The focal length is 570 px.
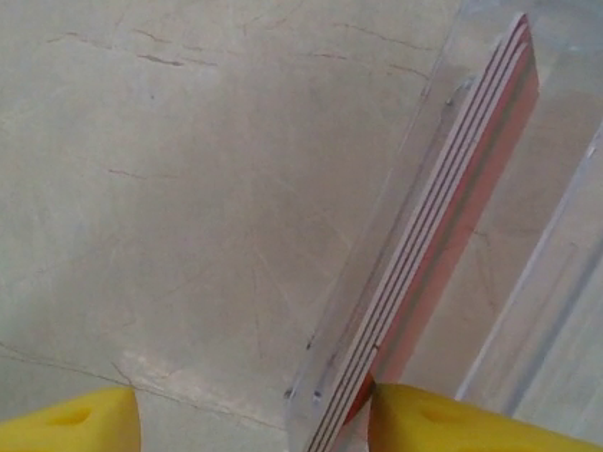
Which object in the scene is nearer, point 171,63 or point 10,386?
point 171,63

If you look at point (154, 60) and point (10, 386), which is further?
point (10, 386)

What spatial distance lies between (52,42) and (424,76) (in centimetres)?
8.3

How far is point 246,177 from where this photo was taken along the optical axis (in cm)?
12.6

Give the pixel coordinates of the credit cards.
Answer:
(444,215)

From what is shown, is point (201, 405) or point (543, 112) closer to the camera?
point (543, 112)

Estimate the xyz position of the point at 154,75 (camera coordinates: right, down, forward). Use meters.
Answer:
(-0.033, -0.034, 0.122)

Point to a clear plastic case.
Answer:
(595,215)

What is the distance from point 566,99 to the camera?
0.118 metres

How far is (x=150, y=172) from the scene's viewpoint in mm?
127

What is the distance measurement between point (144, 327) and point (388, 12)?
9.1 centimetres

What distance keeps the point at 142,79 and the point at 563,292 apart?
0.103 metres

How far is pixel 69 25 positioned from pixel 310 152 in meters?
0.062

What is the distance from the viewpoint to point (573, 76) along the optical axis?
0.383 feet

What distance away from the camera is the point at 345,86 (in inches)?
4.73

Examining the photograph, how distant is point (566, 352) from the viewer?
130mm

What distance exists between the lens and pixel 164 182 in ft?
0.419

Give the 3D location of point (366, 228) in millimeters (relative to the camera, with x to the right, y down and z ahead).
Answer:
(14, 1, 127)

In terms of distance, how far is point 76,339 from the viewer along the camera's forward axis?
13.9 centimetres
